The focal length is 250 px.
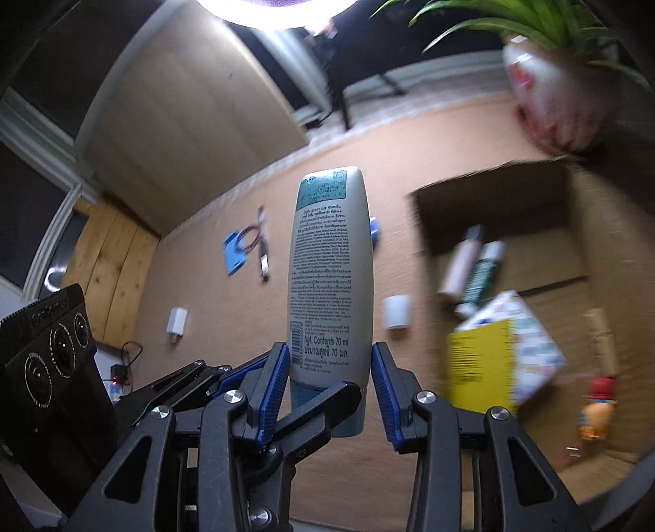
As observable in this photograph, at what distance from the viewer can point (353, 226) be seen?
4.74 inches

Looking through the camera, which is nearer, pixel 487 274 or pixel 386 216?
pixel 487 274

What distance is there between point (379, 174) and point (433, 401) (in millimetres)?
301

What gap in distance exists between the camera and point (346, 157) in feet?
1.167

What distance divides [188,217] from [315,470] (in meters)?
0.652

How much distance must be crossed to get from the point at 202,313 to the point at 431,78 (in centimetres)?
62.9

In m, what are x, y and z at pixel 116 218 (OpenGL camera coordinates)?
(-0.664, 0.204, -0.561)

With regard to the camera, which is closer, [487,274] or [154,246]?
[487,274]

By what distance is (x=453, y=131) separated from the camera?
276mm

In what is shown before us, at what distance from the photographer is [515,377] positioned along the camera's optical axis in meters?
0.129

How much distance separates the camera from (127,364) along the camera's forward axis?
495mm

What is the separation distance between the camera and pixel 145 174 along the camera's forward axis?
472 millimetres

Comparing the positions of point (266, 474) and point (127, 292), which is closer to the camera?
point (266, 474)

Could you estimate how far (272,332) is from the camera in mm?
293

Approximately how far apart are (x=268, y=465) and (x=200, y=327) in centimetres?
36.1

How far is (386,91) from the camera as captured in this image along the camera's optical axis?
39.9 centimetres

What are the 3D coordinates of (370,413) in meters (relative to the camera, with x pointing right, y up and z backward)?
(0.037, -0.115, -0.202)

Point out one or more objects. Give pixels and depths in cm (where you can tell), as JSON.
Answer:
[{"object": "white charger", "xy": [177, 323], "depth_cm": 38.7}, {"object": "small red-capped toy", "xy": [600, 403]}, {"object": "box", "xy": [573, 229]}, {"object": "small white cylinder", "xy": [396, 312], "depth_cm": 21.7}]
